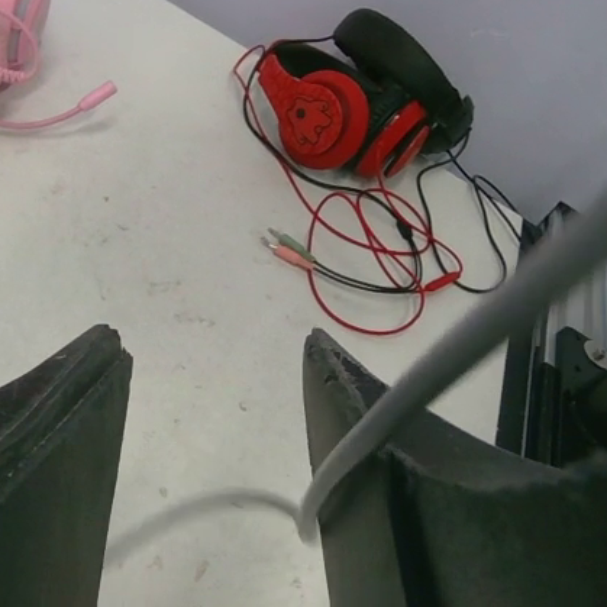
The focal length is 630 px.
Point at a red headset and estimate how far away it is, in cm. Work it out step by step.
Position in the image: (373, 113)
Edge pixels: (279, 130), (438, 66)
Span in the image = √((438 − 279)² + (130 − 66)²) = 171 px
Real span ≈ 14.9 cm
Distance = focal length × real span ÷ span in the image = 630 × 14.9 ÷ 171 = 54.9 cm
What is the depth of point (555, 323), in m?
0.58
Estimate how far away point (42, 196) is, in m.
0.45
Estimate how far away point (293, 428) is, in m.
0.40
